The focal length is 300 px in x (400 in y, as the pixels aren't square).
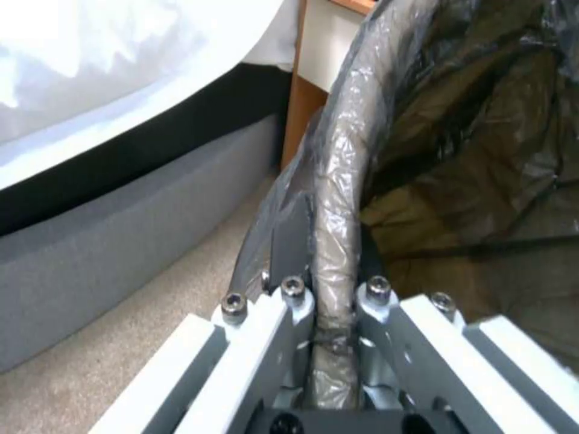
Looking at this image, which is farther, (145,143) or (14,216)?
(145,143)

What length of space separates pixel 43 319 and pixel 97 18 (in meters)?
0.350

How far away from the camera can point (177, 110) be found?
51.1 cm

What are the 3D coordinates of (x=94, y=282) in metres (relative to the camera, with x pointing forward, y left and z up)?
(0.495, 0.326, -0.082)

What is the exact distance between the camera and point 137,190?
506 mm

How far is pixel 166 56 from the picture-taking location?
0.405m

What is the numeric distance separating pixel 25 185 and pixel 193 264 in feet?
1.067

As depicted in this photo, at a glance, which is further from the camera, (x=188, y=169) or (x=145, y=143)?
(x=188, y=169)

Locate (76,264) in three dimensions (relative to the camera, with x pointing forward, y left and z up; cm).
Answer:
(45.9, 33.2, -5.5)

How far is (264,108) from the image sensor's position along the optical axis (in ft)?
2.303

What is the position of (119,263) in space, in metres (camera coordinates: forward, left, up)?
(0.520, 0.299, -0.060)

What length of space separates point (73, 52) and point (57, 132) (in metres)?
0.076

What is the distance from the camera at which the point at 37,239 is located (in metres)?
0.409

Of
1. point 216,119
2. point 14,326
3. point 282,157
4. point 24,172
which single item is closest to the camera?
point 24,172

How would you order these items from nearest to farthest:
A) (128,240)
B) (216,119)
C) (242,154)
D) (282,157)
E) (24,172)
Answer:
(24,172) < (128,240) < (216,119) < (242,154) < (282,157)

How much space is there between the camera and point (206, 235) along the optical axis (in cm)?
70.0

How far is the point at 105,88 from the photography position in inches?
14.36

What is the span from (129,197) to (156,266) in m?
0.139

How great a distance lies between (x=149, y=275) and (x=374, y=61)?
57.6 cm

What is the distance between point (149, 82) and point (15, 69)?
13.8cm

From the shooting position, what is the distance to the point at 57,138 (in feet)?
1.156

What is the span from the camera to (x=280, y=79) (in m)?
0.706
